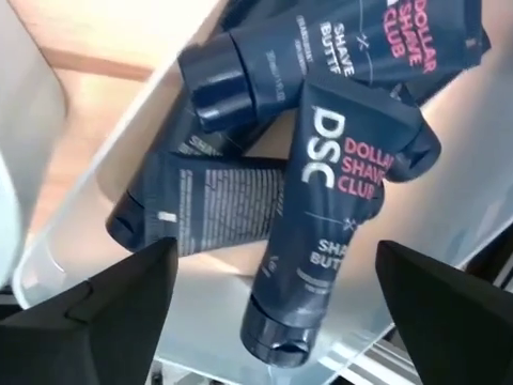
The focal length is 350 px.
(1) How far the fingers are from the translucent white plastic bin seen at <507, 117>? Answer in cm. Leave out the unit.
Solution: 12.2
(2) Quick sanity check: is the navy tube seen at <357, 126> closer than 2 cm to the end effector tips? Write 1 for yes and 0 for no.
Solution: 0
